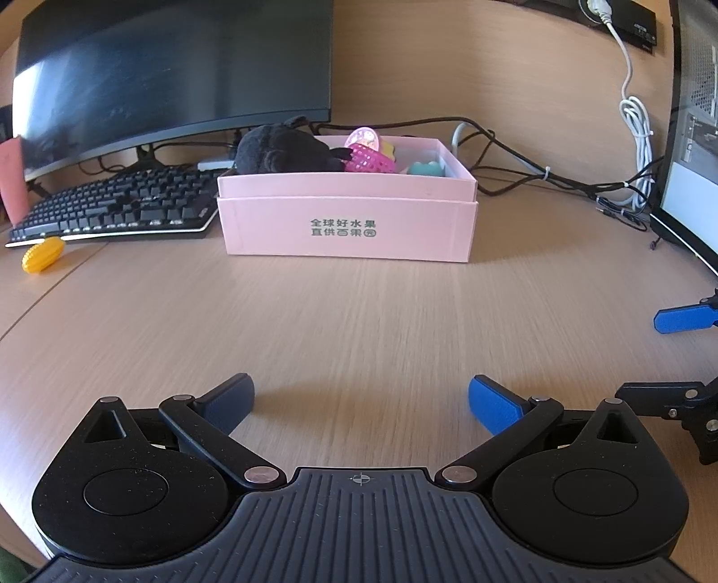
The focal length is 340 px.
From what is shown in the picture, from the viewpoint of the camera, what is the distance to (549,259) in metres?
0.269

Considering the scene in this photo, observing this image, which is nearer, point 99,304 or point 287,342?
point 287,342

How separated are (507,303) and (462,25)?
427mm

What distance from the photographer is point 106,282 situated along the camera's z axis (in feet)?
0.770

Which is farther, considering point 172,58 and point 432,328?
point 172,58

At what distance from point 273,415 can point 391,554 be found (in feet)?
0.374

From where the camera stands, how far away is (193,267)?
0.252m

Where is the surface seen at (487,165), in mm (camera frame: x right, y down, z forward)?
(200, -204, 474)

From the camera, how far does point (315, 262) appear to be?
10.13 inches

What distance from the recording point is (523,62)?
36.6 centimetres

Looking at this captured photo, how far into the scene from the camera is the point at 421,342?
7.30 inches

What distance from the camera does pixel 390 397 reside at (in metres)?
0.155

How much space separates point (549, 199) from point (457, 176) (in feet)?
0.787

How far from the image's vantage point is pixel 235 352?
17.7 centimetres

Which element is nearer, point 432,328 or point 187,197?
point 432,328

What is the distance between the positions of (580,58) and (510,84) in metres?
0.138

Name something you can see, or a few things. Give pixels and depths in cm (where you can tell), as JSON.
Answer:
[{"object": "shallow rectangular pink cardboard box", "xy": [348, 222], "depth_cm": 24.3}, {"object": "black keyboard", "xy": [121, 211], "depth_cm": 29.7}, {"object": "pink plastic lattice basket", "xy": [368, 159], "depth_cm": 28.5}, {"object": "small ribbed yellow oval toy", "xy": [43, 254]}, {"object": "dark curved monitor", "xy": [175, 72], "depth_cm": 33.4}, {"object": "fuzzy black plush toy", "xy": [287, 150], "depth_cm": 23.3}]

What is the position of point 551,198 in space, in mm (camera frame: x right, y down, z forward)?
(284, -144, 424)
